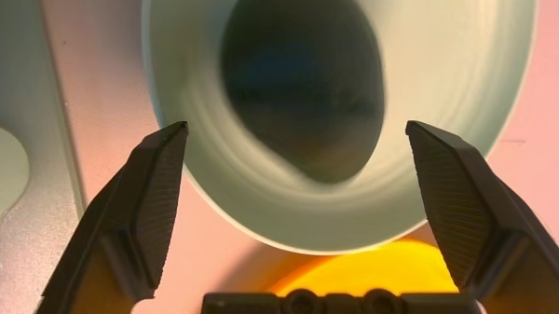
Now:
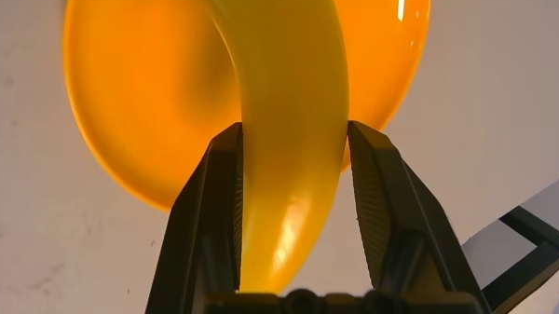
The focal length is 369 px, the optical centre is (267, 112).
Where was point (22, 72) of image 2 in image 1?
out of view
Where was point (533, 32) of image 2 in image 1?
out of view
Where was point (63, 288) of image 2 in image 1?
out of view
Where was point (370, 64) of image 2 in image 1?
out of view
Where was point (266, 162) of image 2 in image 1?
out of view
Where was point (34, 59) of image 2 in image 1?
out of view
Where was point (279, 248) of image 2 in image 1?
out of view
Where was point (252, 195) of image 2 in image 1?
out of view
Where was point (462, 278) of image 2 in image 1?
on the gripper
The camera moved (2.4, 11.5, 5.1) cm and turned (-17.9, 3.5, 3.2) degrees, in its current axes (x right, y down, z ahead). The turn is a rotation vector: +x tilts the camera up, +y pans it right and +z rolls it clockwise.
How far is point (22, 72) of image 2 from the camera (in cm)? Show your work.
Same point in image 1: out of view, so can't triangulate
Estimated depth ≈ 14.6 cm
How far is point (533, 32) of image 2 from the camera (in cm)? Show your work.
Same point in image 1: out of view, so can't triangulate
Estimated depth ≈ 29.5 cm
